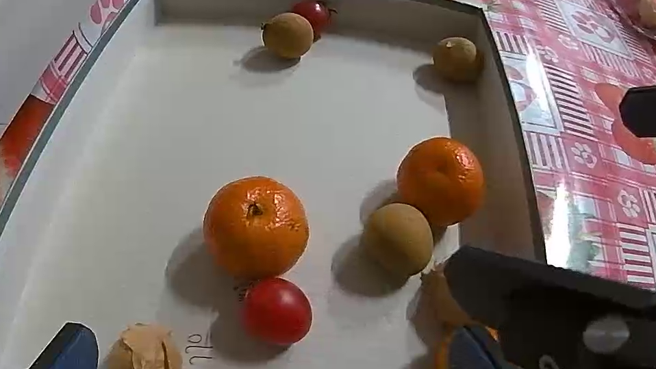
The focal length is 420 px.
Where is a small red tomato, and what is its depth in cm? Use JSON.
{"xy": [276, 310], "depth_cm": 13.7}
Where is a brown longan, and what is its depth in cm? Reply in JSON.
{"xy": [398, 238], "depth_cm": 14.7}
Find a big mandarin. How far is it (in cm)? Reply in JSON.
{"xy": [256, 226], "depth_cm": 14.0}
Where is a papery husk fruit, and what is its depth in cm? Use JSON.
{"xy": [144, 365], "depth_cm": 12.3}
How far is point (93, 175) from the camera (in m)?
0.19
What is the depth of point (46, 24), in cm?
119.3
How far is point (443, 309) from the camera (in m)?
0.15
